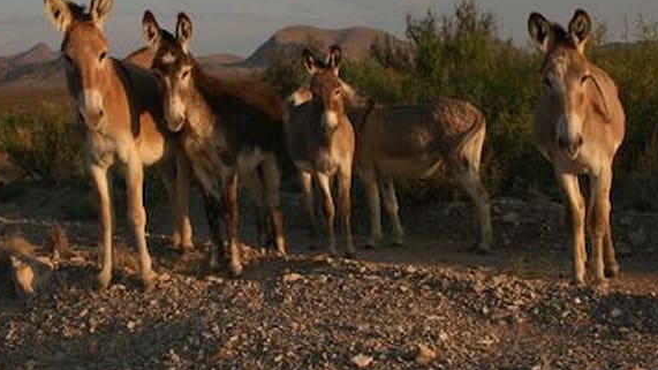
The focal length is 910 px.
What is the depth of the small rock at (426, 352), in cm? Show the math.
Edge pixels: (415, 356), (436, 356)
Actual span ~ 16.1 cm
Span in pixels = 436 - 415 = 21 px
Depth = focal length * actual span / span in pixels = 910 * 16.1 / 21 = 697.7 cm
